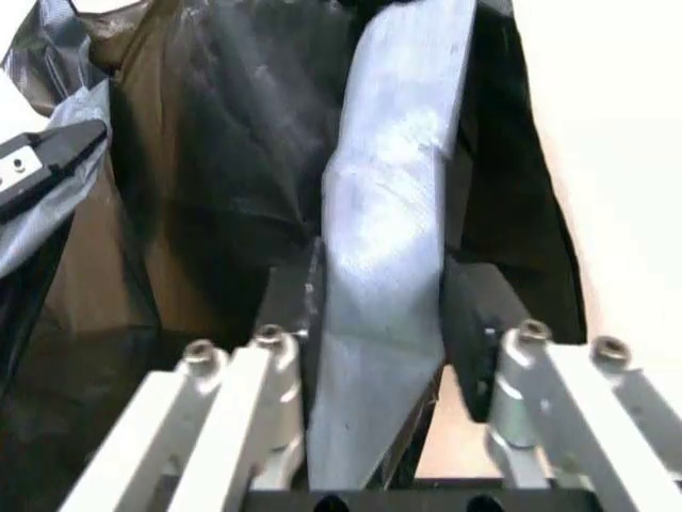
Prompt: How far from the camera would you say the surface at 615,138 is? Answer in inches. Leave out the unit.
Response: 8.8

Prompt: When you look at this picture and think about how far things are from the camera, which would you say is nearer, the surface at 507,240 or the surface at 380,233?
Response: surface at 380,233

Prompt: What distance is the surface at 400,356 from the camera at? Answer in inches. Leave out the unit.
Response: 4.6

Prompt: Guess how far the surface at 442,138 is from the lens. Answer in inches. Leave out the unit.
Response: 4.5

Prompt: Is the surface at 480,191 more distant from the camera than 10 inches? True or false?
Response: False.

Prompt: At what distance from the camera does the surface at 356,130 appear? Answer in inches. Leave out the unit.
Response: 4.9

